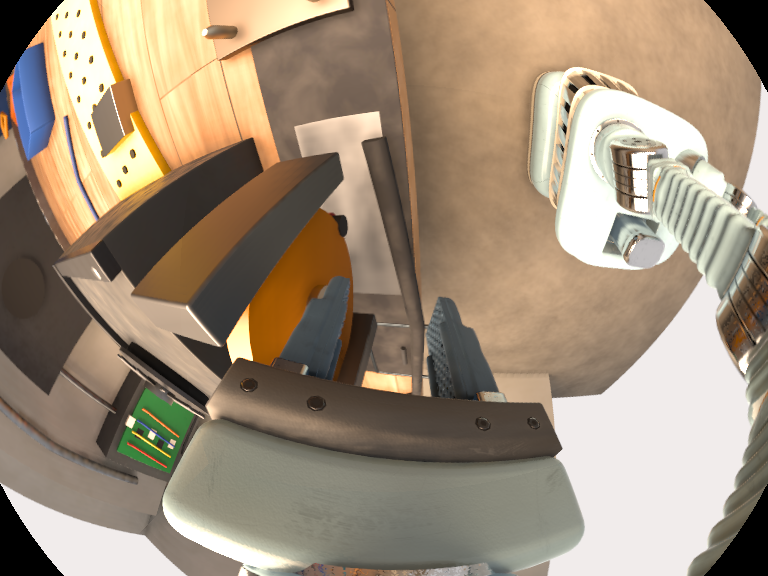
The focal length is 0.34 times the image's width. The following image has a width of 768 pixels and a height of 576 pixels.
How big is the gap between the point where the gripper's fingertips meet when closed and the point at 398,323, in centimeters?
29.2

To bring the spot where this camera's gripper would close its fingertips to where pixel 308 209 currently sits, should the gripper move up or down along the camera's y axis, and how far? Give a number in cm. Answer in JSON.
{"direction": "up", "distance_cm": 5.8}

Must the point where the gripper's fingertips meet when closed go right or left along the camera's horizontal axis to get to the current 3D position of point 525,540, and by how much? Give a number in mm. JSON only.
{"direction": "right", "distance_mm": 25}

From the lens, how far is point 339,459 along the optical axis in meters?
0.044

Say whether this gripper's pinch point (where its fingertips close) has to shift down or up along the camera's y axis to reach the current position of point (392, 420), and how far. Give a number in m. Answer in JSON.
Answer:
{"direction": "down", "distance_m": 0.020}

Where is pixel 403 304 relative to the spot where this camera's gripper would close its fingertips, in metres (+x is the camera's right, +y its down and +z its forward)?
(0.027, 0.014, 0.251)

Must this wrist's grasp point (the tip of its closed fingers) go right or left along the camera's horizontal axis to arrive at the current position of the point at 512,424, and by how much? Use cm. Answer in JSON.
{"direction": "right", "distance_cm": 3.2}

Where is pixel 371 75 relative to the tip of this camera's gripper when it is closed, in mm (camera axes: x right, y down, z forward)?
(-15, -212, 34)

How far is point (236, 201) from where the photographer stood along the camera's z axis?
0.134 meters

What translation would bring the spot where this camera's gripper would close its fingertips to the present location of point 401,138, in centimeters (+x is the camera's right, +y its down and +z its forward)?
(1.4, -16.1, 7.7)

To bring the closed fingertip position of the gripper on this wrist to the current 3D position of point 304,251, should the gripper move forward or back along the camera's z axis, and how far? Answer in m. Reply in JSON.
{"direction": "forward", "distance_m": 0.029}

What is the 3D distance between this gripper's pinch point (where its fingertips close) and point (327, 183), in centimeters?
9.5

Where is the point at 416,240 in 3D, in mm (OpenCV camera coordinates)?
(45, -65, 351)

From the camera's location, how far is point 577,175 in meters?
0.439

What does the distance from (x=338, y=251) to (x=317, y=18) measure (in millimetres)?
239

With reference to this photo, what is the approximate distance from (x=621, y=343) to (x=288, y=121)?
2.438 metres

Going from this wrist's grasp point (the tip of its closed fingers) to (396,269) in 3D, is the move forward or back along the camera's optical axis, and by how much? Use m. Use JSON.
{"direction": "forward", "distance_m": 0.184}

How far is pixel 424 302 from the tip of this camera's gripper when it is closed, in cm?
141.2

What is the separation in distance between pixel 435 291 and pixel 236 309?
1.412 metres

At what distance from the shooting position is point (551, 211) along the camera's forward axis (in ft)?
3.163
